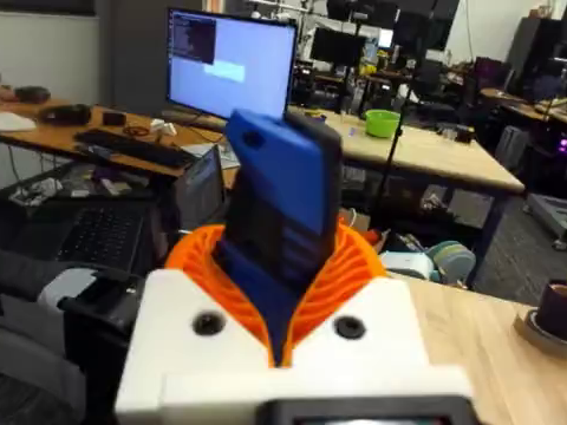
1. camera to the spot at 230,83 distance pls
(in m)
1.59 metres.
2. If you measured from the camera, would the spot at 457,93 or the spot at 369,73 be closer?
The spot at 369,73.
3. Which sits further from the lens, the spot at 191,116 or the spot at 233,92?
The spot at 191,116.
